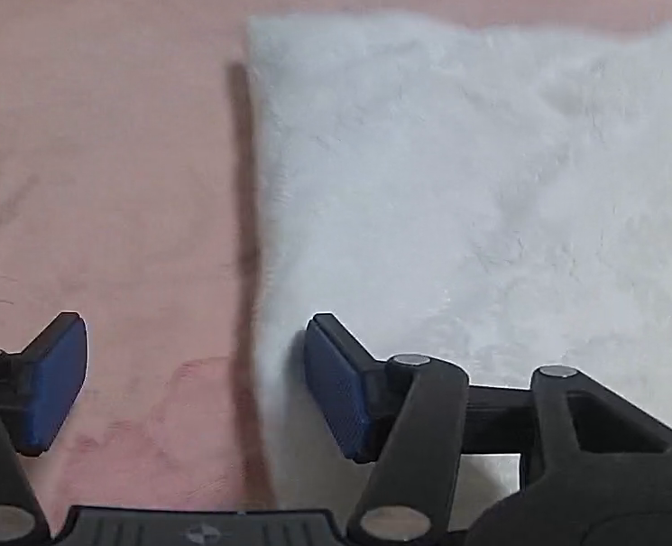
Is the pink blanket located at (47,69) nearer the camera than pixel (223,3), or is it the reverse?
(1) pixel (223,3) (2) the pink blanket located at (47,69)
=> (2)
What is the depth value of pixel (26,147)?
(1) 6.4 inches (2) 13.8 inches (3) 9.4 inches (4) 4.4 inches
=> (3)
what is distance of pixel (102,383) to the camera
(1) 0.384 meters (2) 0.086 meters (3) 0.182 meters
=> (3)
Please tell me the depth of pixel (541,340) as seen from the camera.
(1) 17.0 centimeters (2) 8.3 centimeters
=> (1)
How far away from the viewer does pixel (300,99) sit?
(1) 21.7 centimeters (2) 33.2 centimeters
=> (1)
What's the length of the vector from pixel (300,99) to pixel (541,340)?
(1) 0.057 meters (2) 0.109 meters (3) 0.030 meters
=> (2)
